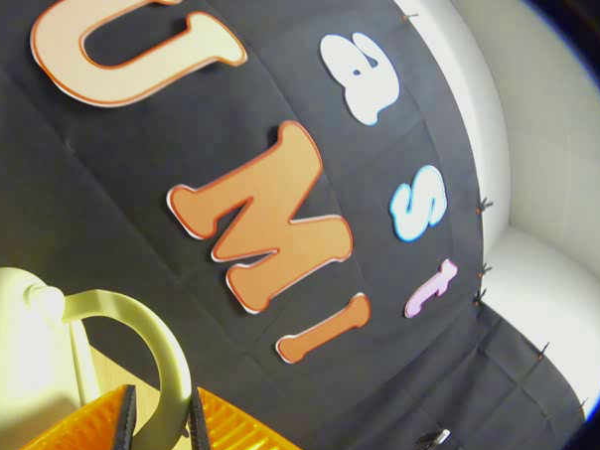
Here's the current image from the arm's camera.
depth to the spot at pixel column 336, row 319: 83cm
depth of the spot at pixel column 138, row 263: 55cm
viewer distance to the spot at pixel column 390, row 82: 63cm
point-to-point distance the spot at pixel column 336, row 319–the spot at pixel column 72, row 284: 66cm
